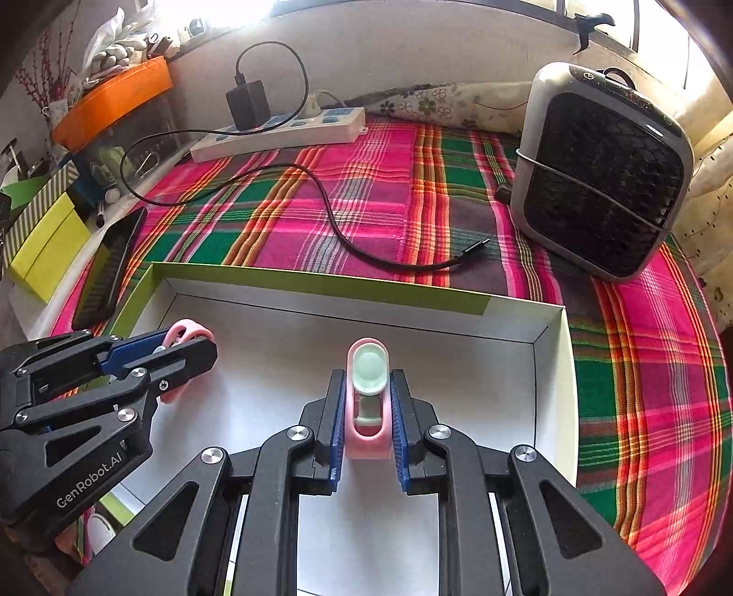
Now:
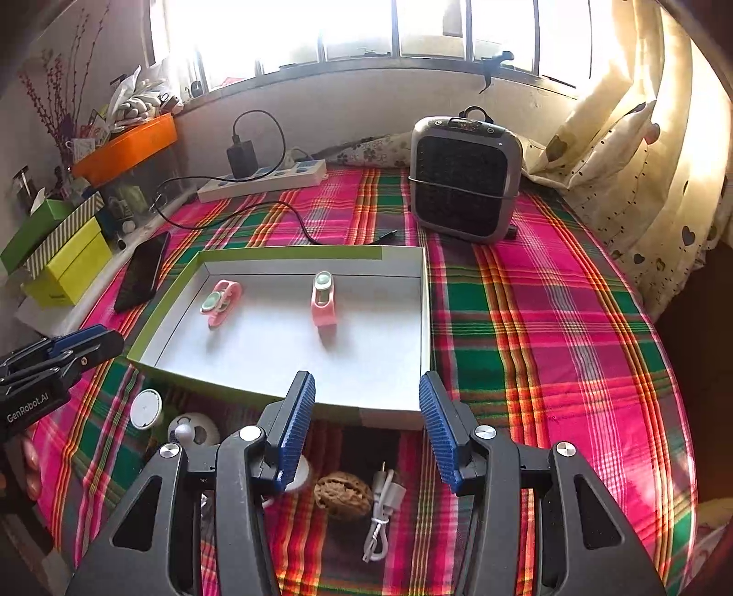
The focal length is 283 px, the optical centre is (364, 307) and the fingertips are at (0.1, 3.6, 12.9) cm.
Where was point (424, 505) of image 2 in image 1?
out of view
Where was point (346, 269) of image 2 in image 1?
[409, 320]
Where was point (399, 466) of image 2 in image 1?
out of view
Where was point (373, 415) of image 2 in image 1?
out of view
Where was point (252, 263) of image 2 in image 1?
[240, 290]
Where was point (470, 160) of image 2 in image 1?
[624, 151]
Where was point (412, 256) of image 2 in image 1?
[535, 317]
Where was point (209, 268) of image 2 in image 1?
[174, 286]
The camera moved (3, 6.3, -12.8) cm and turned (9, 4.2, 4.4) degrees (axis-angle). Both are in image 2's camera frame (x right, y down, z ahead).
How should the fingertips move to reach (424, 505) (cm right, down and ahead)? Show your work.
Match in image 1: out of view, so can't triangulate
Depth by eye ≈ 13.4 cm
Right of the camera ≈ 3.6 cm
Down from the camera ≈ 11.7 cm
From the fingertips = (right, down, depth) - fingertips = (3.6, 11.7, 13.4) - (0.1, 3.6, 12.9) = (3.5, 8.1, 0.5) cm
Between the fingers? no
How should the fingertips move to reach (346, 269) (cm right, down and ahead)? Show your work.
Match in image 1: (409, 320)
Lens distortion: small
With the camera's turn undone = (409, 320) rotated by (-9, -4.2, -4.4) degrees = (391, 362)
Shift in y = 362 - 269 = 93 px
Pixels from centre = 362 - 307 = 55 px
Depth = (focal length · move down - pixels from centre · move ahead) / shift = (283 · 6.3 - 55 · (-12.8)) / 93 = (1782.9 - (-704)) / 93 = 2486.9 / 93 = 26.7 cm
Right of the camera = (x - centre x) · depth / focal length = (346 - 364) · 26.7 / 283 = -1.7 cm
Down from the camera = (y - centre y) · depth / focal length = (269 - 307) · 26.7 / 283 = -3.6 cm
From the fingertips = (right, down, depth) - fingertips = (-1.7, -3.6, 26.7) - (0.1, 3.6, 12.9) = (-1.8, -7.2, 13.8) cm
Between the fingers? no
